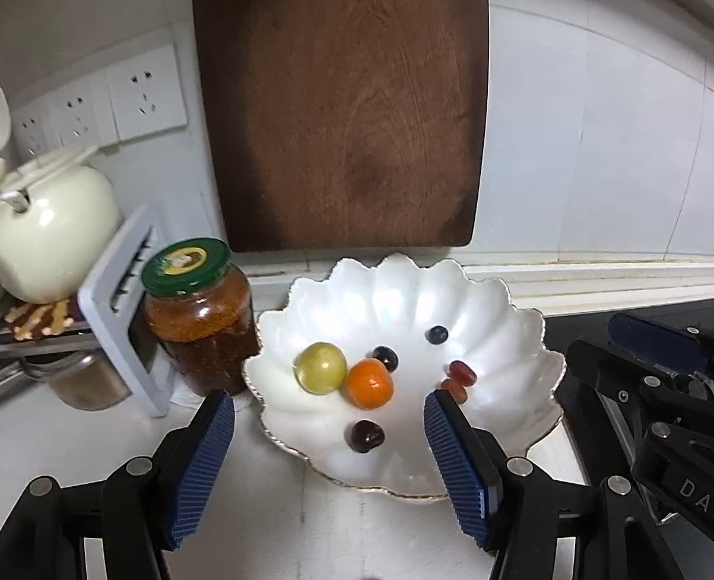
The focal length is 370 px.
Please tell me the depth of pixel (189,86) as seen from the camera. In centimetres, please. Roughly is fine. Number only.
30

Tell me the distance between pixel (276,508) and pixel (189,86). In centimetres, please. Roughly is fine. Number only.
40

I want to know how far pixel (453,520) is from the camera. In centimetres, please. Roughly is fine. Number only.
25

